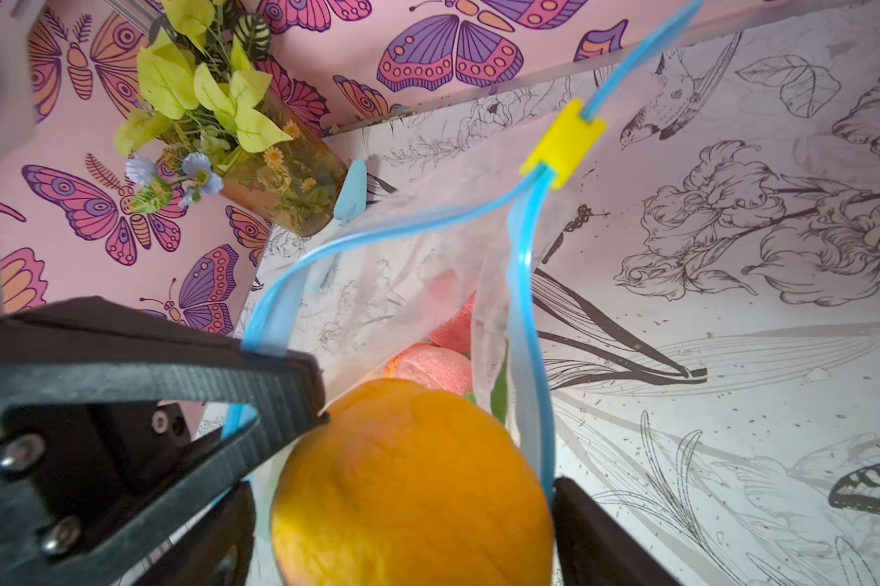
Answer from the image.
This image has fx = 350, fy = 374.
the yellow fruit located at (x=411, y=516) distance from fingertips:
21 mm
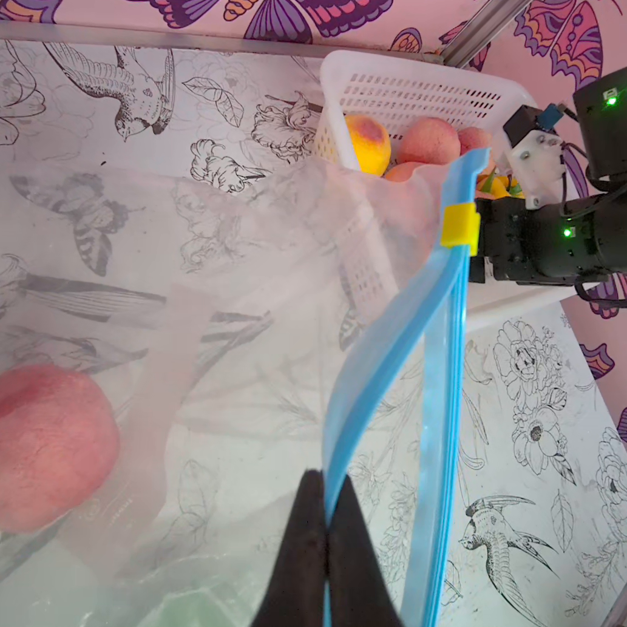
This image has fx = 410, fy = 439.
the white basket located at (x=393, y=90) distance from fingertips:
393 mm
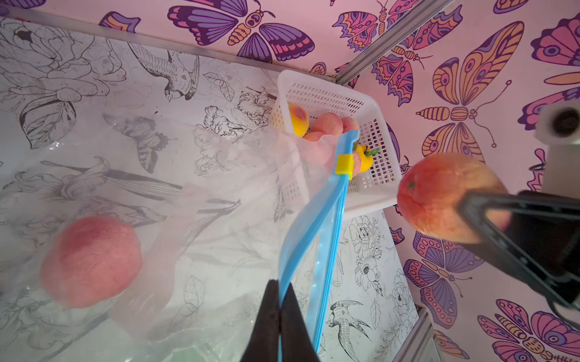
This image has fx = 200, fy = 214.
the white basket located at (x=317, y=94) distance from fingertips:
386 mm
